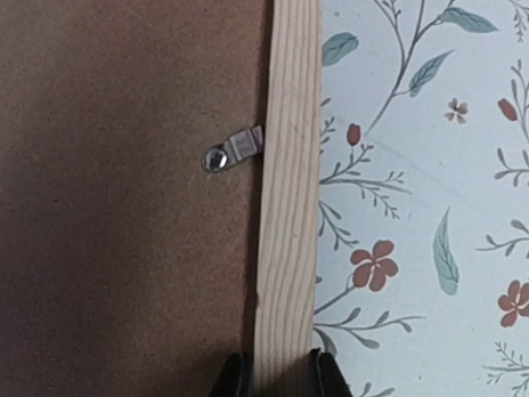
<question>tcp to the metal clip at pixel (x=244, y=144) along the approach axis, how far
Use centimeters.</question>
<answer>Approximately 4.5 cm.</answer>
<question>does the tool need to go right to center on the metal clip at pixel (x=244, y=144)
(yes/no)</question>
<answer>no</answer>
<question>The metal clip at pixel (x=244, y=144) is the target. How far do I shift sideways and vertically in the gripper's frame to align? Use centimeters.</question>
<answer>Left by 1.0 cm, up by 4.5 cm.</answer>
